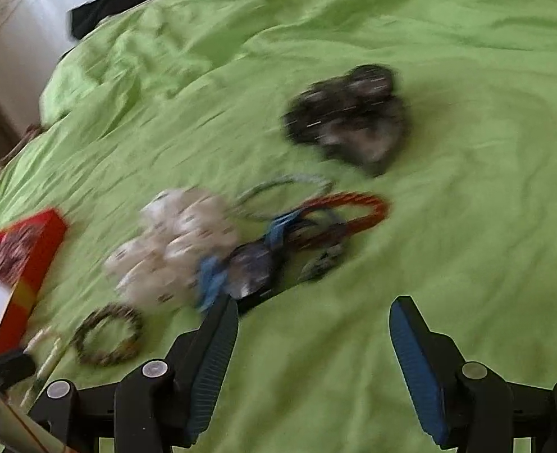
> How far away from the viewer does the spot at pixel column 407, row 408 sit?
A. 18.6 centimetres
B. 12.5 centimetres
B.
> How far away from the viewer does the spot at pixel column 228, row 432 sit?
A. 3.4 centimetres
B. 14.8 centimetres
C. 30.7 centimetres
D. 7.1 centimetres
B.
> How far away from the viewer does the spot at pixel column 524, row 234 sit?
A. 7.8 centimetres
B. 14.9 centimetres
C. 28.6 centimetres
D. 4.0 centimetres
B.
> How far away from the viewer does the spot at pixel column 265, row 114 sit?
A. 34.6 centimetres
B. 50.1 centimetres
A.
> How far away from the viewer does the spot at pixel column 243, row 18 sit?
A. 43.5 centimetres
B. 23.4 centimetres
A.
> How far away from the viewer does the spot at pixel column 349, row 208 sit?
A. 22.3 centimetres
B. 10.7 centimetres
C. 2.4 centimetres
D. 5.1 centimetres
A.
